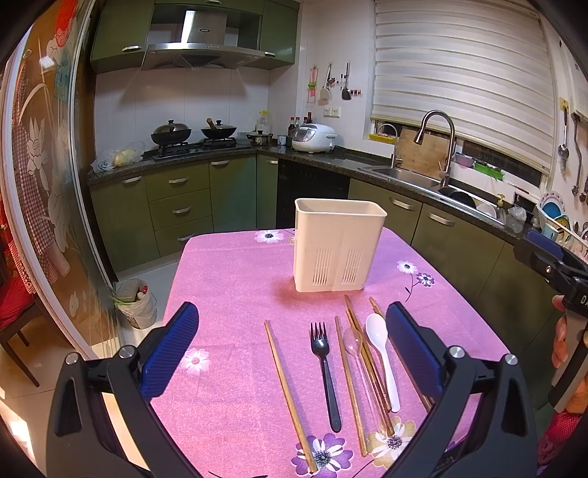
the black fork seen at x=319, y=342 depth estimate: 12 inches.
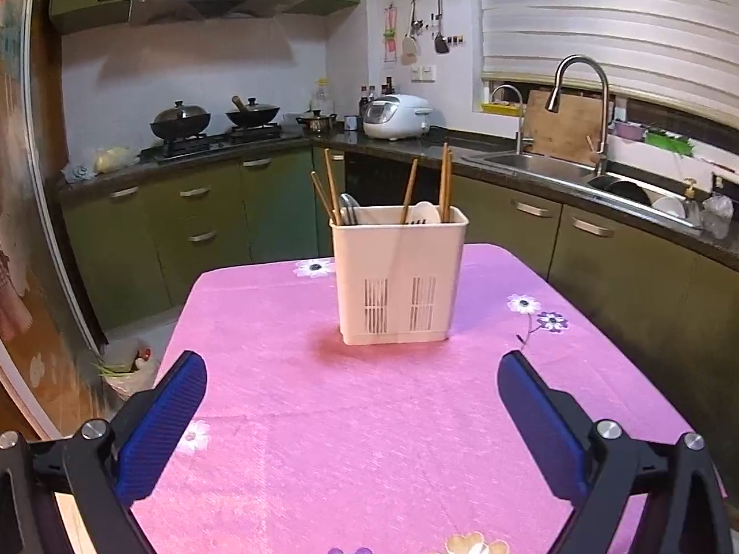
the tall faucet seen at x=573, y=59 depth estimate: 35 inches.
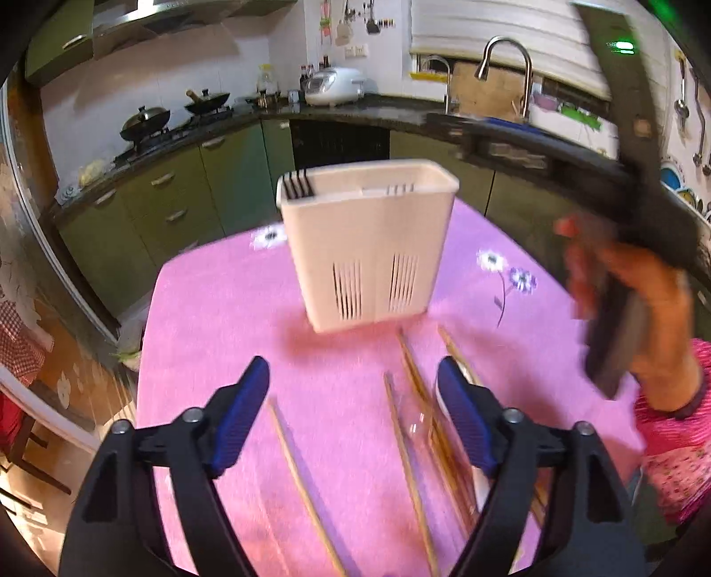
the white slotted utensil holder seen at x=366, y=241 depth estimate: 9 inches.
